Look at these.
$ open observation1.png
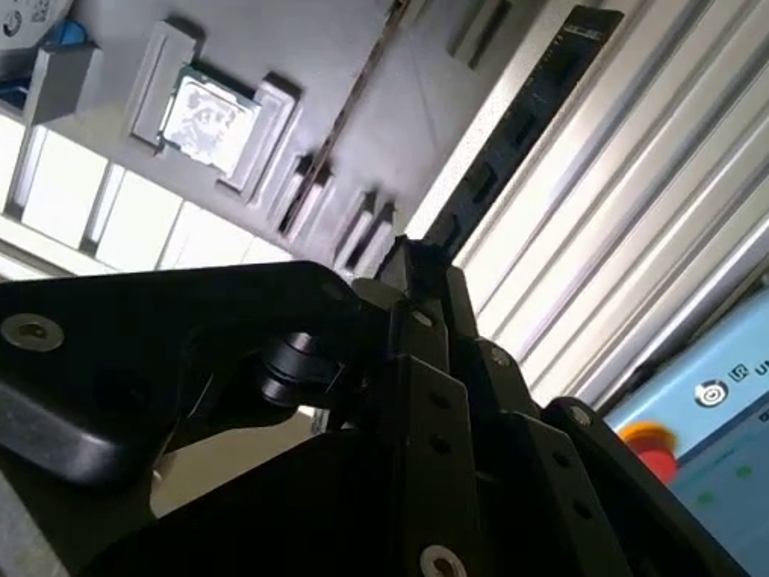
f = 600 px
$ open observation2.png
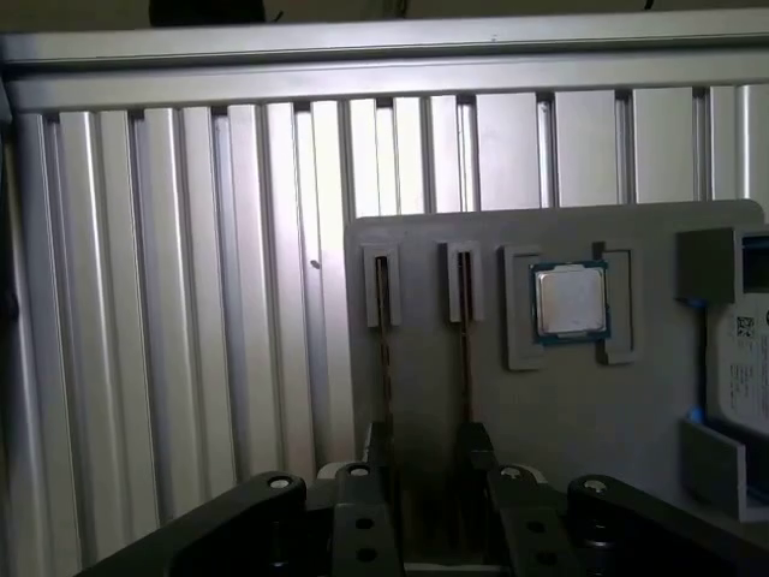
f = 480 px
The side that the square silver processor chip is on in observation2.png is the right.
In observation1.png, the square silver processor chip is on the left.
